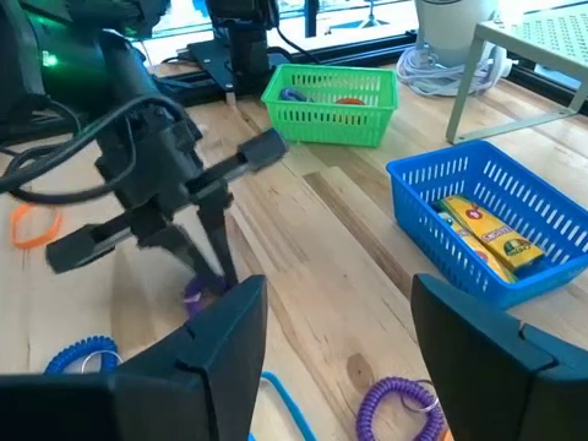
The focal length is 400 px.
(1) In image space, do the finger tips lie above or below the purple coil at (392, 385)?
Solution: Above
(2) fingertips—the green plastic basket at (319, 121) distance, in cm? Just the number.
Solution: 37.3
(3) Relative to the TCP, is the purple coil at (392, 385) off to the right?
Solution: Yes
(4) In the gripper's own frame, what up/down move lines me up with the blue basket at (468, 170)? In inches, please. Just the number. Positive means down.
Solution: +1.4
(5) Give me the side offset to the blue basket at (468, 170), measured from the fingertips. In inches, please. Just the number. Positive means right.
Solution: +5.7
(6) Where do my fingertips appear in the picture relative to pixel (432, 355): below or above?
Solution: Above
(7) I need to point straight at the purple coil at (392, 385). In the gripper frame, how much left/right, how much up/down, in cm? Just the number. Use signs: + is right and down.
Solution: [+4.2, +13.1]
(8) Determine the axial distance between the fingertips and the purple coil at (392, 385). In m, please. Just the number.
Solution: 0.103
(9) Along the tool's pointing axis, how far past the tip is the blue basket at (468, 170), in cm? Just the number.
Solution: 28.4
